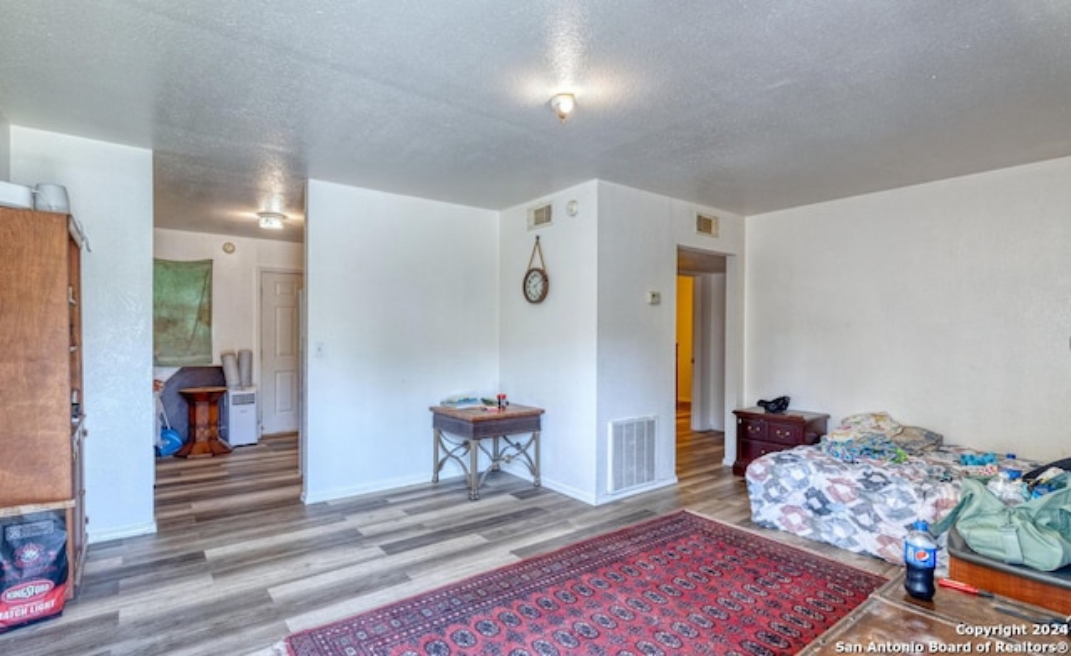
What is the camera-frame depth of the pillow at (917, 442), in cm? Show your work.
Edges: (892, 436), (940, 447)
Actual size across the line of sight ≈ 35.8 cm
Apparent size = √((940 − 892)² + (447 − 436)²) = 49 px
Focal length ≈ 540 px
Depth = focal length × actual size ÷ apparent size = 540 × 35.8 ÷ 49 = 394.5 cm
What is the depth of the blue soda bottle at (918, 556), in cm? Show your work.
Edges: (919, 520), (919, 600)
Actual size across the line of sight ≈ 23.7 cm
Apparent size = 600 − 520 = 80 px
Depth = focal length × actual size ÷ apparent size = 540 × 23.7 ÷ 80 = 160.0 cm
